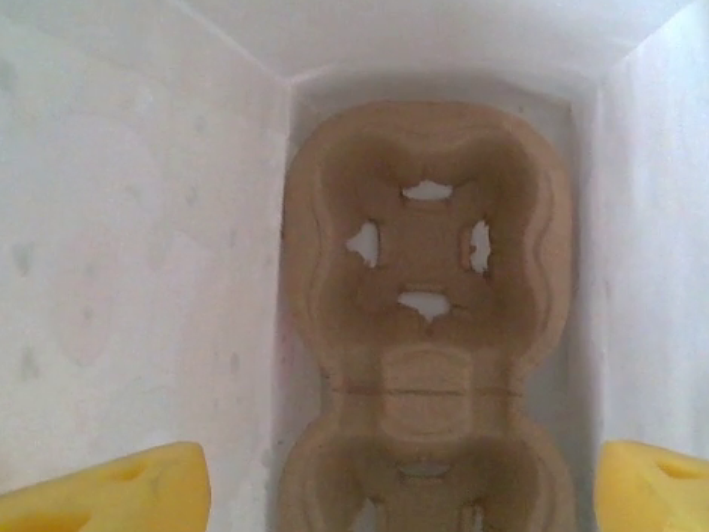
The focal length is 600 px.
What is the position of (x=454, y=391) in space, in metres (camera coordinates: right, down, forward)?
(0.037, 0.046, 0.218)

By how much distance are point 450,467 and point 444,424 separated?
2.9 cm

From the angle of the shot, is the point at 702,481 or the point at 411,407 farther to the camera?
the point at 411,407

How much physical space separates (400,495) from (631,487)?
17.7 centimetres

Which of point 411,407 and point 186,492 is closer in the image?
point 186,492

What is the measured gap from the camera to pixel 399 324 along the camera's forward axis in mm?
240

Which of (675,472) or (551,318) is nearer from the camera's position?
(675,472)

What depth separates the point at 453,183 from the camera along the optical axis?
0.248 meters

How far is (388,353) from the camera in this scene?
8.76 inches

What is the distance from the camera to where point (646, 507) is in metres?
0.074

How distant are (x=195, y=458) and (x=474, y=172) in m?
0.178

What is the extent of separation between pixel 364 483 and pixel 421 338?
6.5cm

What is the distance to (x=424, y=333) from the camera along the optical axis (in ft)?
0.766

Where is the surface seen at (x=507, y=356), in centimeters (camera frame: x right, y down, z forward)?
(5.7, 3.4, 21.8)

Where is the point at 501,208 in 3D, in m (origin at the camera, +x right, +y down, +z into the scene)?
(0.060, -0.024, 0.239)

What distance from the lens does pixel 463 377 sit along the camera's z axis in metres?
0.218

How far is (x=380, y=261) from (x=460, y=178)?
49 millimetres

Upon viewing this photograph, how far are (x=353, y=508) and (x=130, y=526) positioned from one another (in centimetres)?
18.2

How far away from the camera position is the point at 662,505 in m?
0.070

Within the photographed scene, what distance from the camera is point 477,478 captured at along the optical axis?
23.5 cm

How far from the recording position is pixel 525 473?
214 mm
